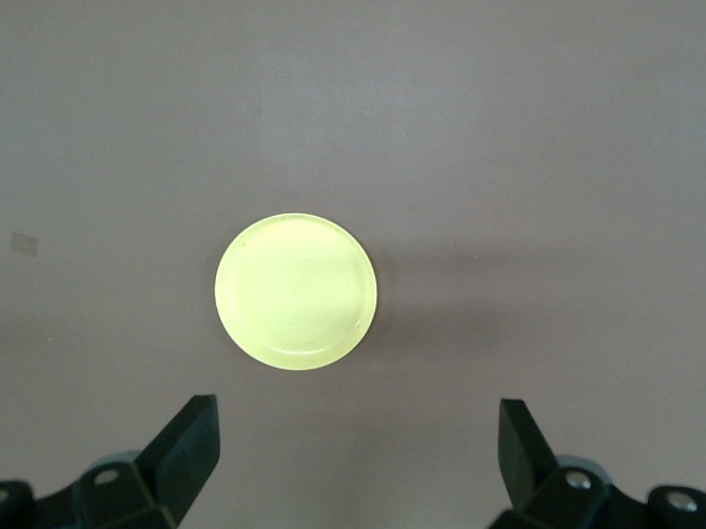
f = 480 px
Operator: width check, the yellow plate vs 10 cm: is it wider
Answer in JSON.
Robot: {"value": true}
